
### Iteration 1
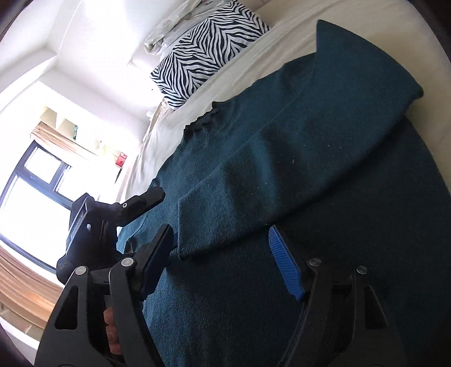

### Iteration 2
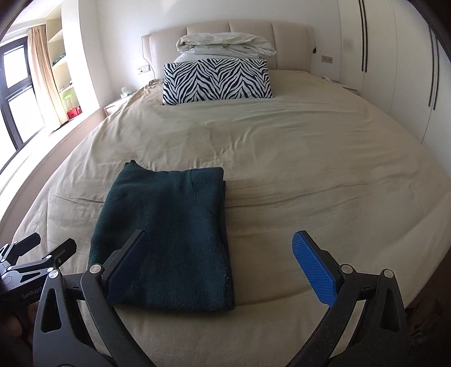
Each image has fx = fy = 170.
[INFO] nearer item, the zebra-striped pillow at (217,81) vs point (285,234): point (285,234)
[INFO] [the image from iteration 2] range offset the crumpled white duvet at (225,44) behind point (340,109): 16.2 cm
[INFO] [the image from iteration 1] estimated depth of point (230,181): 19.3 cm
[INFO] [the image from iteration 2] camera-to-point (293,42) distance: 142.4 cm
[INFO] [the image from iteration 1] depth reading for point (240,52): 46.9 cm
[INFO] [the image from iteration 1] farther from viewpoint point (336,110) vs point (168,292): point (168,292)
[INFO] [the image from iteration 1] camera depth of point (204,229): 19.5 cm
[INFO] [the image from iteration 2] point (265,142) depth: 50.5 cm
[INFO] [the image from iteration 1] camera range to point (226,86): 38.6 cm
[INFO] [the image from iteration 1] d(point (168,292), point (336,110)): 29.3 cm
